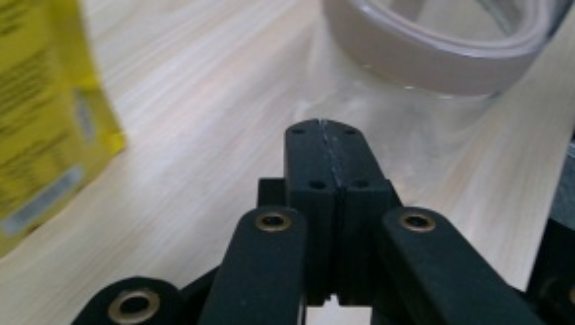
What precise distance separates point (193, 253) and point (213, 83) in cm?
9.8

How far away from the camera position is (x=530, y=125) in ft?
0.82

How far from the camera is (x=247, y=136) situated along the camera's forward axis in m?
0.22

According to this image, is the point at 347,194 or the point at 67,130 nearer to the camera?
the point at 347,194

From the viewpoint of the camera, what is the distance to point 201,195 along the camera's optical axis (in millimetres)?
193

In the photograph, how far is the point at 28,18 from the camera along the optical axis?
0.375ft

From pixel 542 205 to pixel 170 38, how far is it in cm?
22.3

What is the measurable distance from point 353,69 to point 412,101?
0.03 meters

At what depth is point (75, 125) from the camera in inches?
5.98

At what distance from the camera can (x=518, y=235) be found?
0.20m

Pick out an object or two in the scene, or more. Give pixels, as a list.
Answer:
- jar (449,10)

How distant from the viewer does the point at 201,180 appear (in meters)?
0.20

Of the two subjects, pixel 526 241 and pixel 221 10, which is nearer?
pixel 526 241

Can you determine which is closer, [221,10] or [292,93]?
[292,93]

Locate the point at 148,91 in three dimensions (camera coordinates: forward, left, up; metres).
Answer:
(0.223, 0.072, 0.037)

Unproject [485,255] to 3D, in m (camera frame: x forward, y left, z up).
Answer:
(0.196, -0.091, -0.043)

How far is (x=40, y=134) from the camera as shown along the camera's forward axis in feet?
0.45

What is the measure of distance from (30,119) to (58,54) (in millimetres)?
22
